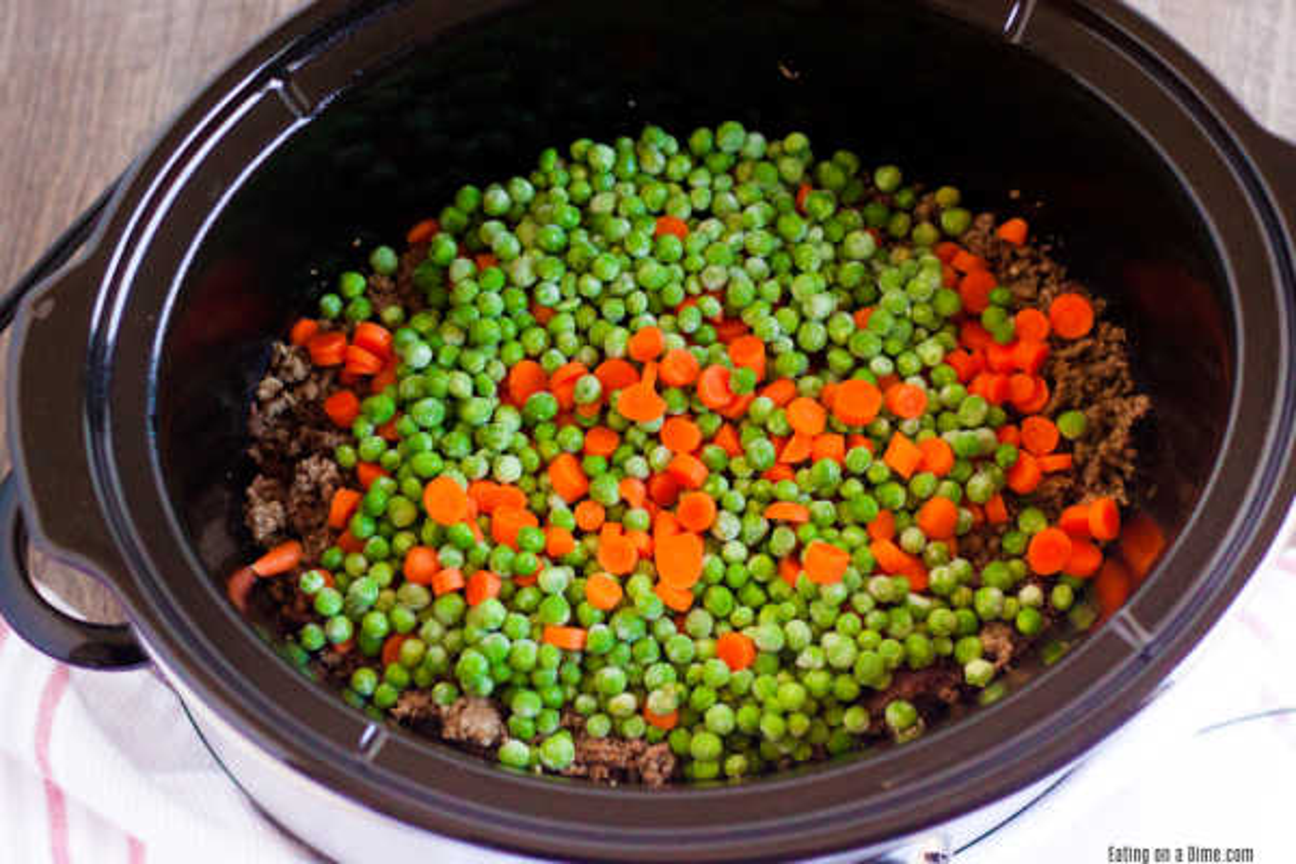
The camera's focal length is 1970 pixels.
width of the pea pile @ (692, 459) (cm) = 24
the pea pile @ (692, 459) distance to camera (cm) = 55
